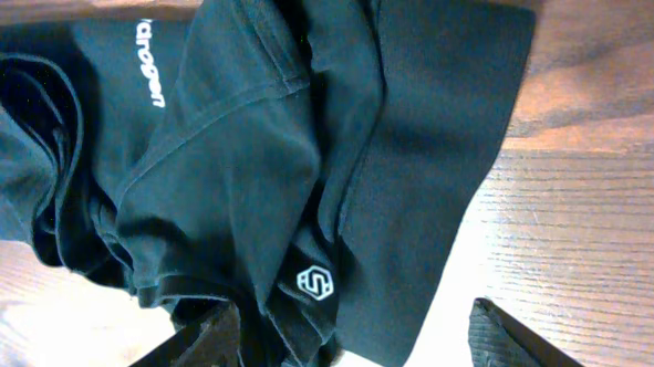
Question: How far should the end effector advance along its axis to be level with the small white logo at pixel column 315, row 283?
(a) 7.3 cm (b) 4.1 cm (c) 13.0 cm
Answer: a

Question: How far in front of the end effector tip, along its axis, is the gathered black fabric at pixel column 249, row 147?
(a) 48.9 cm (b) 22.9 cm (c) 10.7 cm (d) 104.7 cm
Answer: c

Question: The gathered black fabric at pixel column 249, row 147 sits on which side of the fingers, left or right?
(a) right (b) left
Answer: b

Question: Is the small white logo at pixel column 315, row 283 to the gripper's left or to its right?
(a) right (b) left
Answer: b

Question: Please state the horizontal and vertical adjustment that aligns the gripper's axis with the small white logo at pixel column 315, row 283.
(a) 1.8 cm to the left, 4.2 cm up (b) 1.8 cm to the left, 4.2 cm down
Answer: b

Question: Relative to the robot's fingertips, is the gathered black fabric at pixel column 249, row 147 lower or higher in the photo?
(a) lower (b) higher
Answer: b

